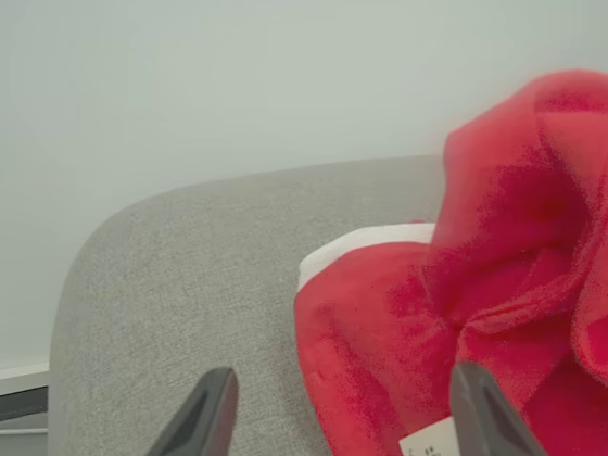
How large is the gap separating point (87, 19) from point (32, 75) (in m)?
0.064

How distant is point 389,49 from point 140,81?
223mm

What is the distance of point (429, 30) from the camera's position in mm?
529

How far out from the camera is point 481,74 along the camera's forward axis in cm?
56.7

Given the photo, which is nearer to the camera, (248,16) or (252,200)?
(252,200)

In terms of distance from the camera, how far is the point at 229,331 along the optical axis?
0.737 feet

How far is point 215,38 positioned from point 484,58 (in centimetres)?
26.2

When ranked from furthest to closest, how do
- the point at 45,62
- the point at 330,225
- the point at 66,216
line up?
the point at 66,216 > the point at 45,62 > the point at 330,225

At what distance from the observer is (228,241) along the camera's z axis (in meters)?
0.279

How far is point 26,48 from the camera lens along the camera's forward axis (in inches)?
17.66

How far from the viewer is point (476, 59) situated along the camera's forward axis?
555 millimetres

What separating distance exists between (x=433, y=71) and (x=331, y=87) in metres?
0.104

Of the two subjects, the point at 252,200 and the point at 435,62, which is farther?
the point at 435,62

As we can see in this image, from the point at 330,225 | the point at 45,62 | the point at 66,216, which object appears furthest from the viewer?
the point at 66,216

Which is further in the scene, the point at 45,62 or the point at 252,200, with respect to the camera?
the point at 45,62

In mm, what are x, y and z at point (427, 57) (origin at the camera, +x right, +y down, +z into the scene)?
(117, -160, 542)

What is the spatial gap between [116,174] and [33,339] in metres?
0.225

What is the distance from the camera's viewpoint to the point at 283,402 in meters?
0.187

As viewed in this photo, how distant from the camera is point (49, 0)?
43.7 cm

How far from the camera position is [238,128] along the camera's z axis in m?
0.530

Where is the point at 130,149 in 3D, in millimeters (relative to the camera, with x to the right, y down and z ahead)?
(-156, -69, 513)

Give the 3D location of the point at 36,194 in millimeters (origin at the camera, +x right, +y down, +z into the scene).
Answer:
(-243, -28, 511)

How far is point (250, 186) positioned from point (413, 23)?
282 millimetres
